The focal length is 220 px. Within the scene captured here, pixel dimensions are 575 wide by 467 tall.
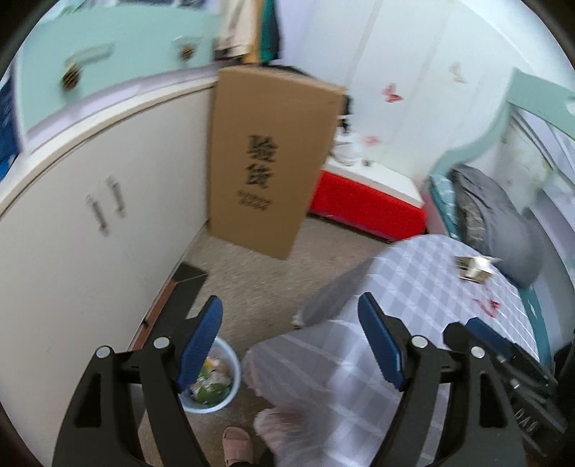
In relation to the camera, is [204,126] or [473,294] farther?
[204,126]

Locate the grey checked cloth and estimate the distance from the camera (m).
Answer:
[413, 283], 0.259 m

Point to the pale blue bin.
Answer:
(230, 377)

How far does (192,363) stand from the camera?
7.1cm

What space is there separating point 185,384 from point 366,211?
1.306m

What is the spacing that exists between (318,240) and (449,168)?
1.083 meters

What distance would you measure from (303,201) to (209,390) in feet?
2.618

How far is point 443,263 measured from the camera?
306mm

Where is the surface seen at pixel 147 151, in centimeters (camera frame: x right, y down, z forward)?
(-38.1, -23.9, 46.8)

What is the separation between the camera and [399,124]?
113.7cm

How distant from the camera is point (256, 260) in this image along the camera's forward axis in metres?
1.095

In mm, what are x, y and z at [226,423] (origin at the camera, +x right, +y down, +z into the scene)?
(-228, 658, 570)

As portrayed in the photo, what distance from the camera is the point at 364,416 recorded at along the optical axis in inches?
5.51

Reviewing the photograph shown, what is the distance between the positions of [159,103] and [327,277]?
1.045 meters

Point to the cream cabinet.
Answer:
[90, 230]

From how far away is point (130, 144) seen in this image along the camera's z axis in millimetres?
396

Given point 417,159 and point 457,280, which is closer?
point 457,280

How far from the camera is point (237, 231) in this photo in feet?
3.493

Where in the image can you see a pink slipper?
(237,444)

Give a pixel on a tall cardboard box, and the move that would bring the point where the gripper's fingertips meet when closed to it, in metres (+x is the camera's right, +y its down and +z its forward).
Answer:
[266, 161], offset (-0.085, -0.325, 0.645)

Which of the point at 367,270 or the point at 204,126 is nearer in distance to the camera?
the point at 367,270

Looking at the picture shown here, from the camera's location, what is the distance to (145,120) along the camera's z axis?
1.333 ft
